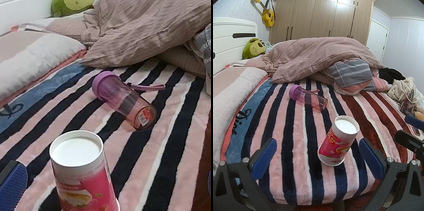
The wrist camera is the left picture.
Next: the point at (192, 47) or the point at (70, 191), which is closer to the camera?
When the point at (192, 47) and the point at (70, 191) are compared by distance to the camera, the closer is the point at (70, 191).
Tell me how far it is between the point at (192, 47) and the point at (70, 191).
The Euclidean distance from the point at (192, 47) to the point at (70, 191) measures 55.2 centimetres.
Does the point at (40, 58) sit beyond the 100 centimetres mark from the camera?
no
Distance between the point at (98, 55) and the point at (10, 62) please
In the real scene, the point at (98, 55) and the point at (10, 62) are separated by 28.1 centimetres, point to point.
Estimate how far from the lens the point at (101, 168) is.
From where the picture was taken, the point at (101, 168) is about 21.2 centimetres away.
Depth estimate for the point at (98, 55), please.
The z-distance from the camera to the point at (98, 55) is 68.9 centimetres.
